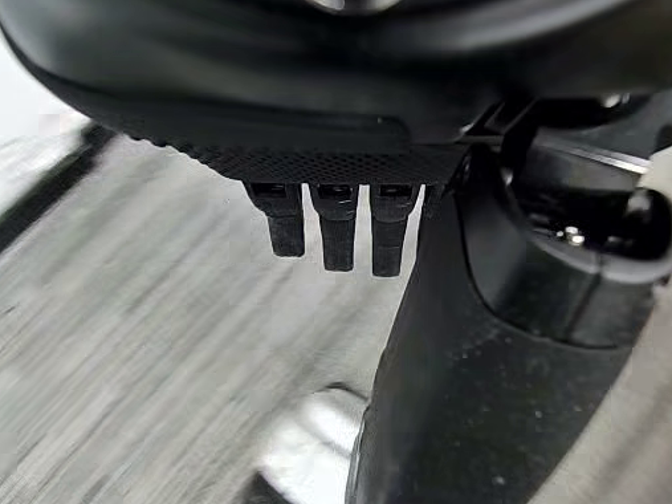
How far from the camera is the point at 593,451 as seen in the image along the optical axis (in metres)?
0.52

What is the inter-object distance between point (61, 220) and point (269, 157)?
25.47 inches

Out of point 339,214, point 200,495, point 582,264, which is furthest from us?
point 200,495

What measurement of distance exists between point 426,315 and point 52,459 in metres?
0.66

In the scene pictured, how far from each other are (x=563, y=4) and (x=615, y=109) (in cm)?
2.3

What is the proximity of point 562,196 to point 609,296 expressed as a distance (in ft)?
0.06

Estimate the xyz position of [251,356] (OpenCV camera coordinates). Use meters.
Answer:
(-0.116, 0.144, 0.569)

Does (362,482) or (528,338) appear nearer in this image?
(528,338)

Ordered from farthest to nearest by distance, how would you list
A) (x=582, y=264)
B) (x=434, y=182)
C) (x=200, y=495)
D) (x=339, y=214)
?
(x=200, y=495) > (x=339, y=214) > (x=434, y=182) > (x=582, y=264)

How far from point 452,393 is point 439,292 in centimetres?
2.1

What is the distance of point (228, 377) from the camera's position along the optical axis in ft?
1.85

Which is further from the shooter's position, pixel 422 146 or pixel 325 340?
pixel 325 340

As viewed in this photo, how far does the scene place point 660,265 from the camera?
56mm

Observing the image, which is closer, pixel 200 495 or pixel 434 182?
pixel 434 182

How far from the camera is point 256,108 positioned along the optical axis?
59 mm

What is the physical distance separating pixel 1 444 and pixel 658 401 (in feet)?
2.91

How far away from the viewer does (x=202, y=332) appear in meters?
0.58

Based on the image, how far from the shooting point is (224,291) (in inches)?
23.07

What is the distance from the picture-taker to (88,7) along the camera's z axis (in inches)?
2.00

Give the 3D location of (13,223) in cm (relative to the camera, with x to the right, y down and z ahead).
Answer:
(-44.7, -3.9, 60.8)

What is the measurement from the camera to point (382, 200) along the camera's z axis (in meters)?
0.12

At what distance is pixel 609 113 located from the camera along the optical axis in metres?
0.06

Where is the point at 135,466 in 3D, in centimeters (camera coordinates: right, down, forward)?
(-25.8, 27.9, 54.9)
